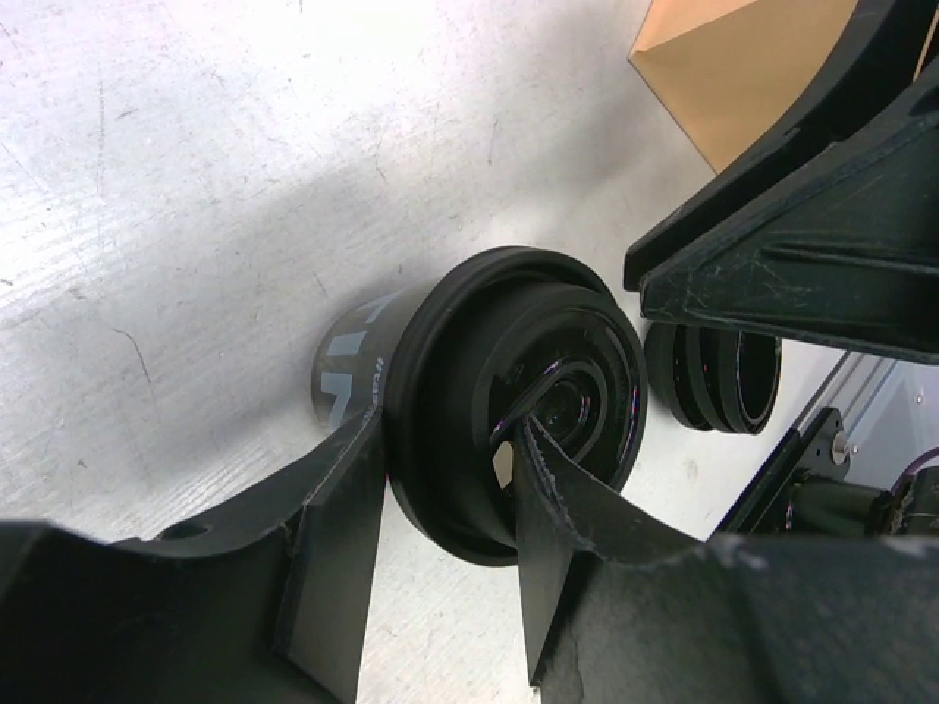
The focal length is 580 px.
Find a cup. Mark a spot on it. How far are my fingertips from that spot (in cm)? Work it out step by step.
Where the fingertips would meet: at (446, 425), depth ≈ 14.9 cm
Cup: at (440, 367), depth ≈ 13.7 cm
Ahead = object depth − fingertip depth = 13.7 − 14.9 = -1.2 cm
Right of the fingertips ≈ -0.1 cm
Down from the fingertips ≈ -1.5 cm
Total distance = √(ahead² + right² + down²) = √((-1.2)² + (-0.1)² + (-1.5)²) = 1.9 cm
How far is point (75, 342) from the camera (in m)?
0.177
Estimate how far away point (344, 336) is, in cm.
19.9
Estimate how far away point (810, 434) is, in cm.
46.2
